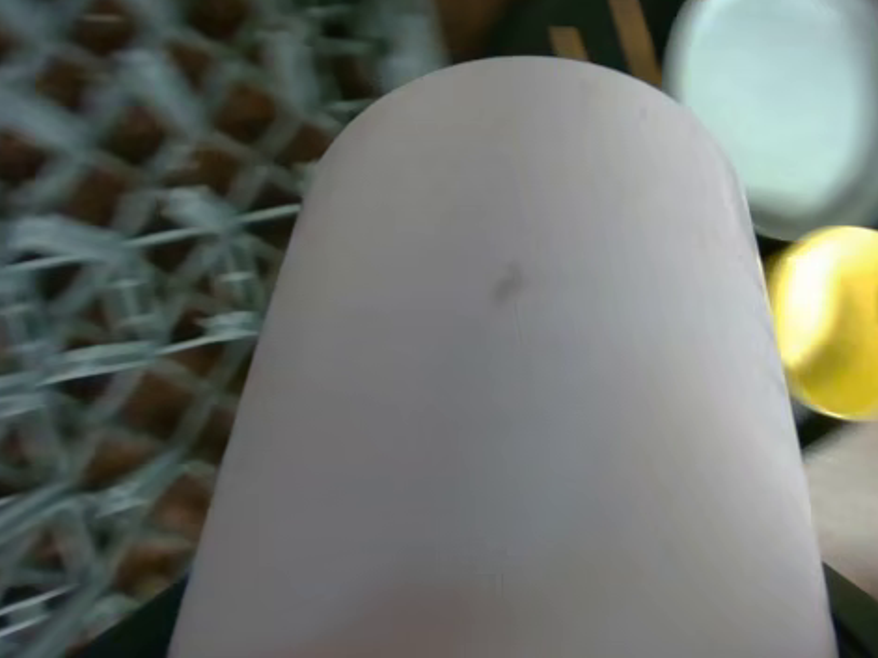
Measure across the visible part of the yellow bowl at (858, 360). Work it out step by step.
Actual span ≈ 12.1 cm
Edges: (841, 228), (866, 419)
Apparent span = √((866 - 841)² + (419 - 228)²) = 193 px
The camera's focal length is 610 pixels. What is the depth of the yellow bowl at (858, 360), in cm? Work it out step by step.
Distance from the camera = focal length · actual span / apparent span = 610 · 12.1 / 193 = 38.2 cm
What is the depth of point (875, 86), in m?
0.428
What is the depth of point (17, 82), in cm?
28.6
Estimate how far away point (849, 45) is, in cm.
42.3
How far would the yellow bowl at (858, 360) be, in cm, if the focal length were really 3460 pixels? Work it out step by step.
Distance from the camera = focal length · actual span / apparent span = 3460 · 12.1 / 193 = 216.9 cm
